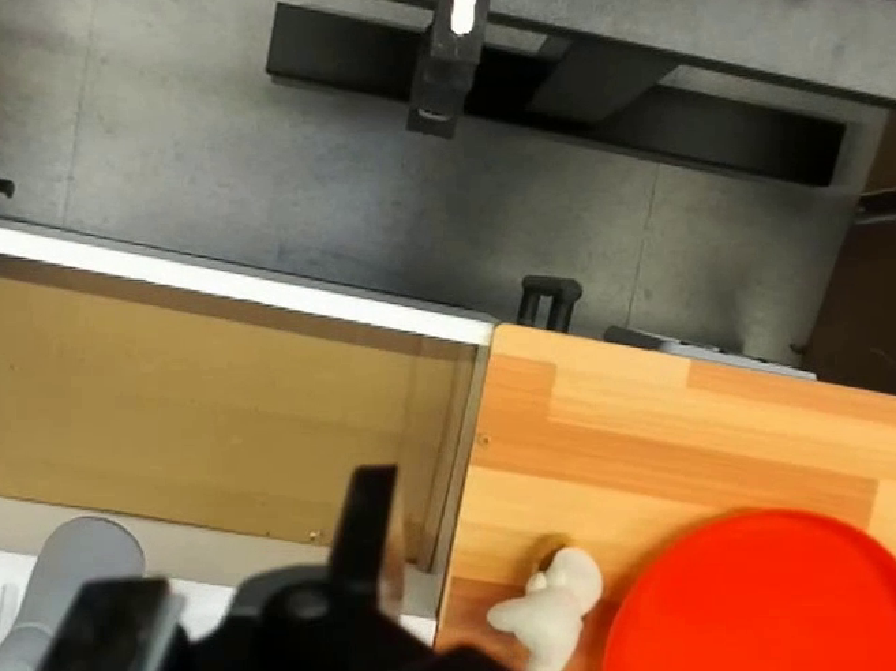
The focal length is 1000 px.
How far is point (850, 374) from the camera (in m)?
1.005
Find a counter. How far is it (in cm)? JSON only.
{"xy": [671, 428], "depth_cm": 54.0}
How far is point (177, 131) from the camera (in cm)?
108.3
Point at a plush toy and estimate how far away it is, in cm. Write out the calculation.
Pixel: (553, 613)
Opposite edges: (520, 645), (602, 574)
Size in the image = sqrt((602 - 520)^2 + (645 - 574)^2) = 108 px
Real size ≈ 5.6 cm
Depth = focal length * real size / size in the image = 1000 * 5.6 / 108 = 51.9 cm
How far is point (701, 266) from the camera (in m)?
1.141
